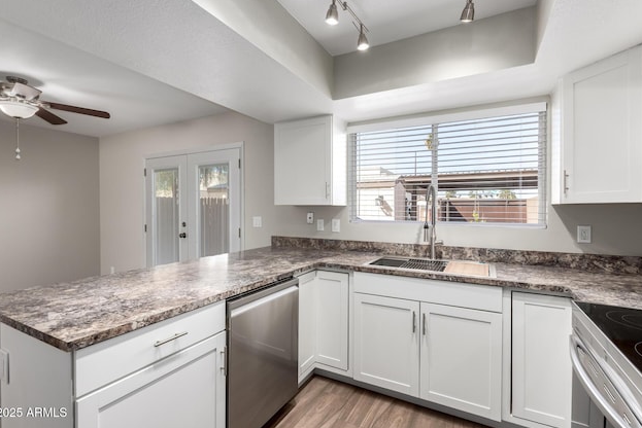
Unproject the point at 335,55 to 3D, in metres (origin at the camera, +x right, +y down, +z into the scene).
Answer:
(0.11, -1.16, 2.16)

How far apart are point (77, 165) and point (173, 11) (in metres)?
4.17

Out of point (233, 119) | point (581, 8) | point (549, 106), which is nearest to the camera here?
point (581, 8)

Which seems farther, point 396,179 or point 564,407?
point 396,179

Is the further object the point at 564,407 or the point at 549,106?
the point at 549,106

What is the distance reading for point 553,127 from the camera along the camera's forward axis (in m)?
1.88

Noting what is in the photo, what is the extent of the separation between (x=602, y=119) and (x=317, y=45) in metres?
1.68

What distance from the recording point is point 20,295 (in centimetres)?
125

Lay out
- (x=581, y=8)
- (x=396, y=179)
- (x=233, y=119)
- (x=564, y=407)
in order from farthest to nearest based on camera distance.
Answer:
(x=233, y=119), (x=396, y=179), (x=564, y=407), (x=581, y=8)

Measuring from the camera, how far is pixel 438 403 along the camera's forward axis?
1815 millimetres

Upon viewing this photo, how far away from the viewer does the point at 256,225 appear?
315 centimetres

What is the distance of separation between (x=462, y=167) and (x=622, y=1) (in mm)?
1285

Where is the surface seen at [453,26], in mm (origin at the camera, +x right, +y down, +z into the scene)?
(799, -1129, 1781)

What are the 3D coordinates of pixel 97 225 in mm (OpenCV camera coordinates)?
(-3308, 175, 4462)

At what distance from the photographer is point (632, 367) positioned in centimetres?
78

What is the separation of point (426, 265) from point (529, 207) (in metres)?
0.85

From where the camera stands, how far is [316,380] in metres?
2.23

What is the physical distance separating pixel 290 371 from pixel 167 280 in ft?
2.97

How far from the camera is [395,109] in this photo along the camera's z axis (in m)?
2.35

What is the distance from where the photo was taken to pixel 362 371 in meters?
2.04

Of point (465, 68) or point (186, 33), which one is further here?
point (465, 68)

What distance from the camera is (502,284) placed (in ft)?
5.29

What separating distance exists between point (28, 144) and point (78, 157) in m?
0.55
